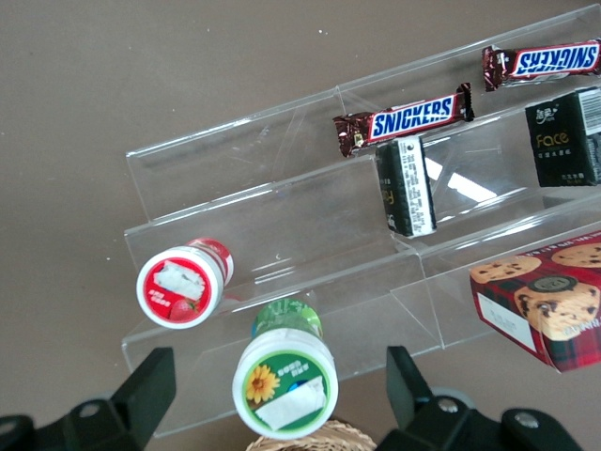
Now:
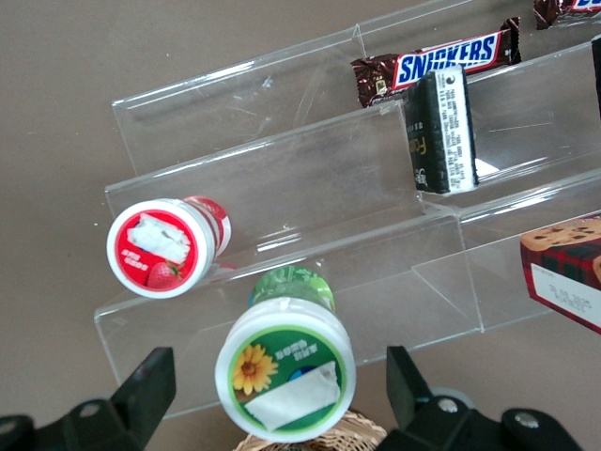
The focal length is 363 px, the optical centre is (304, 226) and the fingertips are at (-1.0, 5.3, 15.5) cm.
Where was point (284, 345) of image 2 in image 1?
[284, 365]
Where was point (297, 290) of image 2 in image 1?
[292, 321]
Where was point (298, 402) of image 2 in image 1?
[295, 408]
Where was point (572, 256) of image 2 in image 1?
[503, 289]
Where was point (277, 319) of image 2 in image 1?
[278, 346]
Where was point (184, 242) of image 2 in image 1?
[200, 283]
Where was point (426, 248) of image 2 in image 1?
[395, 281]
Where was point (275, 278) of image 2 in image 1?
[274, 311]
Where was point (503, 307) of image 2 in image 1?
[459, 327]
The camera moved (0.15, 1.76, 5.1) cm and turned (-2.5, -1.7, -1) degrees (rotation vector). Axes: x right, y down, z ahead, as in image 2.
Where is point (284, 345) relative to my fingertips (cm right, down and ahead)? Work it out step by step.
In image 1: (284, 365)
Lens distortion: small
Corrected for the turn = (284, 365) rotated by (2.5, 1.7, 1) degrees = (293, 347)
Disparity in x = 293 − 284 = 9 px, too small to triangulate
Estimated depth ≈ 13.4 cm
Right of the camera = (x − centre x) × depth ÷ focal length = (284 − 304) × 13.4 ÷ 363 = -0.7 cm
Down from the camera = (y − centre y) × depth ÷ focal length = (345 − 226) × 13.4 ÷ 363 = 4.4 cm
Offset = (right, down, depth) − fingertips = (-0.7, 4.4, 13.4) − (-1.0, 5.3, 15.5) = (0.3, -0.9, -2.1) cm
Between the fingers? maybe
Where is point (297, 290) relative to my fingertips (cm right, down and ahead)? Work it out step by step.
In image 1: (292, 321)
Lens distortion: small
Corrected for the turn = (292, 321) rotated by (2.5, 1.7, 1) degrees = (301, 304)
Disparity in y = 304 − 290 = 14 px
Pixels from centre = 304 − 226 = 78 px
Depth = (focal length × move down − pixels from centre × move ahead) ÷ disparity = (363 × 1.76 − 78 × 5.1) ÷ 14 = (638.88 − 397.8) ÷ 14 = 241.08 ÷ 14 = 17.2 cm
Right of the camera = (x − centre x) × depth ÷ focal length = (297 − 304) × 17.2 ÷ 363 = -0.3 cm
Down from the camera = (y − centre y) × depth ÷ focal length = (290 − 226) × 17.2 ÷ 363 = 3.0 cm
Offset = (right, down, depth) − fingertips = (-0.3, 3.0, 17.2) − (-1.0, 5.3, 15.5) = (0.7, -2.3, 1.7) cm
Between the fingers? no
